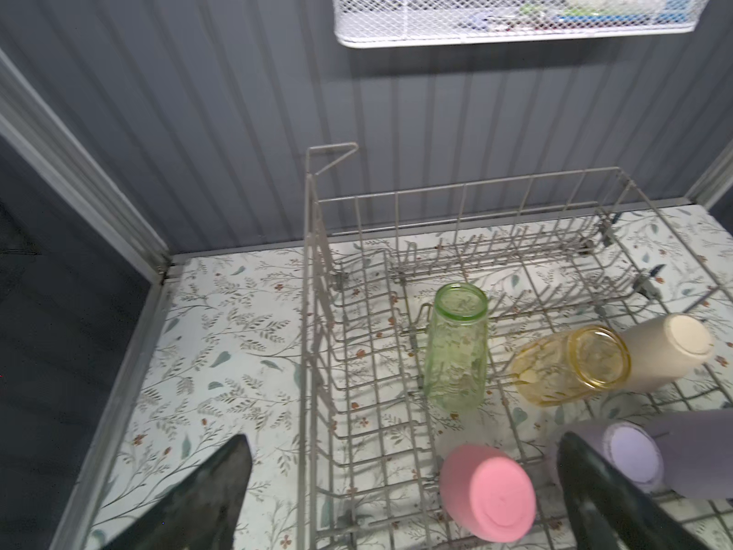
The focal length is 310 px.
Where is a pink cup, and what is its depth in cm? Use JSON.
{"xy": [487, 491], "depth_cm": 26.7}
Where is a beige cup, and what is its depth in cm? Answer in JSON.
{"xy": [670, 344], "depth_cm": 34.6}
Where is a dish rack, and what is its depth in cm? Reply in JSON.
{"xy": [538, 250], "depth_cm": 61.5}
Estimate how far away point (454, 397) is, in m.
0.380
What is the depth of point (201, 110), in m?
0.448
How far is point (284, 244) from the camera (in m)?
0.623
